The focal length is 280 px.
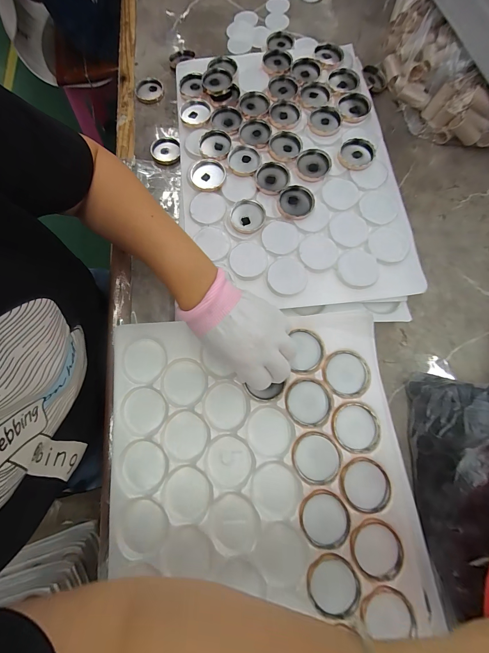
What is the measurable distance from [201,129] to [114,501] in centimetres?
50.1

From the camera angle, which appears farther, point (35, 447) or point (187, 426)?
point (187, 426)

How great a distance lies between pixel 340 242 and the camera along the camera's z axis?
384 mm

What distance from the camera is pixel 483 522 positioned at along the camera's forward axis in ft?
1.03

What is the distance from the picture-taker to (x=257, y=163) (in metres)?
0.39

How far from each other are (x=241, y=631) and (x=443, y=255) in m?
0.46

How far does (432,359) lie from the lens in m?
0.40

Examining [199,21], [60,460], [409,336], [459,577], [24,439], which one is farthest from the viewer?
[199,21]

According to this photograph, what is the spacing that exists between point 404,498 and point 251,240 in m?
0.33

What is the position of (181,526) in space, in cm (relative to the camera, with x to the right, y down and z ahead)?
(-7.0, 20.4, 31.9)

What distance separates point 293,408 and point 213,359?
0.10m

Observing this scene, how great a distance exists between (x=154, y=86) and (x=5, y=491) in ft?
1.93

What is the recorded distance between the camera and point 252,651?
0.22m

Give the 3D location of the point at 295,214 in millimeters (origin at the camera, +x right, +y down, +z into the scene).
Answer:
(67, -157, 380)

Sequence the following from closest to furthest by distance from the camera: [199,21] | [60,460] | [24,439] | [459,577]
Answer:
1. [24,439]
2. [60,460]
3. [459,577]
4. [199,21]

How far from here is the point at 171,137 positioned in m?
0.42

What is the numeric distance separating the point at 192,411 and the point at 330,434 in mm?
153

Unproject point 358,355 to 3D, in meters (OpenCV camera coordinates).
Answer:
(0.127, 0.028, 0.349)

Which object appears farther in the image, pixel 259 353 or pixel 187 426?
pixel 187 426

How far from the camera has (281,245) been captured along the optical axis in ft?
1.24

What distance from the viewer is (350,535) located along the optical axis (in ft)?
1.08

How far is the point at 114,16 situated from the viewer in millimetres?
536

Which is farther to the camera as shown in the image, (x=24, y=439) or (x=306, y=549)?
(x=306, y=549)
